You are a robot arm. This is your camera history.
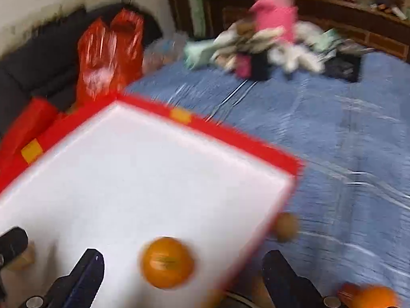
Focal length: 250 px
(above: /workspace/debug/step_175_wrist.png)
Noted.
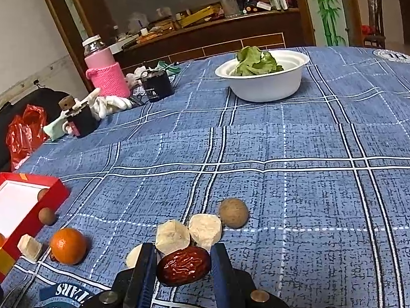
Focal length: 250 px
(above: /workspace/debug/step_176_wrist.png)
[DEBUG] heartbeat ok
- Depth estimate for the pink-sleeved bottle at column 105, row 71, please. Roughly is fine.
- 51 centimeters
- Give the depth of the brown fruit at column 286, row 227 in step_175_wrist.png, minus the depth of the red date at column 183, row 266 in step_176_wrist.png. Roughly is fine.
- 5 centimeters
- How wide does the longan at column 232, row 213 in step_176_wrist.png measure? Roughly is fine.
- 2 centimeters
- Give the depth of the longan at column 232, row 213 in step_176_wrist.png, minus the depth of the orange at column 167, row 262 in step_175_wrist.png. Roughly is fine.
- 3 centimeters
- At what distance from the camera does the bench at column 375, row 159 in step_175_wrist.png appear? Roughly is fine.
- 20 centimeters
